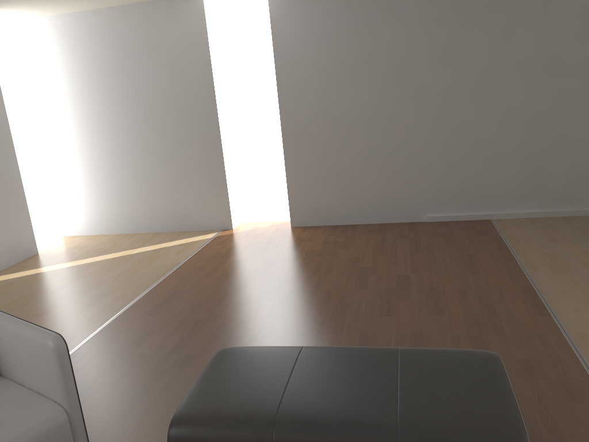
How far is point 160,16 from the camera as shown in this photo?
18.2 feet

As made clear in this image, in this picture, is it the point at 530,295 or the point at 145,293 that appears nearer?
the point at 530,295

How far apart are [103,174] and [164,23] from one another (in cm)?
193

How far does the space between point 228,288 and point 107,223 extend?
9.42 feet

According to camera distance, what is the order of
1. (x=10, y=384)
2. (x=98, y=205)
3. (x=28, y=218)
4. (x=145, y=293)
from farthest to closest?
(x=98, y=205), (x=28, y=218), (x=145, y=293), (x=10, y=384)

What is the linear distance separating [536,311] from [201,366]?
2094 millimetres

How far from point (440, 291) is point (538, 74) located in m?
2.65

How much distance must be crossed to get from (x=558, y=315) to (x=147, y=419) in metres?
2.45

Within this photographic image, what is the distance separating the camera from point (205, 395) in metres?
2.04

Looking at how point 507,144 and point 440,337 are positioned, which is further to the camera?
point 507,144

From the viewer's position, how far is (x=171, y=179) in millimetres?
5999

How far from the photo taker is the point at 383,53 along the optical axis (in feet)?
17.0

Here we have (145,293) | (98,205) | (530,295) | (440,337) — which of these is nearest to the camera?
(440,337)

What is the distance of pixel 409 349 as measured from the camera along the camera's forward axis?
2.23 m

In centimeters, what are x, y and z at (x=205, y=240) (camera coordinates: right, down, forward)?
(-98, 22, 562)

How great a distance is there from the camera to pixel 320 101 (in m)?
5.42

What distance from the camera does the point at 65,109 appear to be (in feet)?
19.8

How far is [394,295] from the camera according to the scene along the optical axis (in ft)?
12.0

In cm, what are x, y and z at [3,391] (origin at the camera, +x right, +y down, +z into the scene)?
(-123, 72, 215)

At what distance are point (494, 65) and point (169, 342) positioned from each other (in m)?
3.99

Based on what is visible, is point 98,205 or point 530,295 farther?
point 98,205

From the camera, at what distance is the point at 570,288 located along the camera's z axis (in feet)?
11.5

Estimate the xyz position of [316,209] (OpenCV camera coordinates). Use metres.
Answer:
(0.25, -0.13, 5.73)
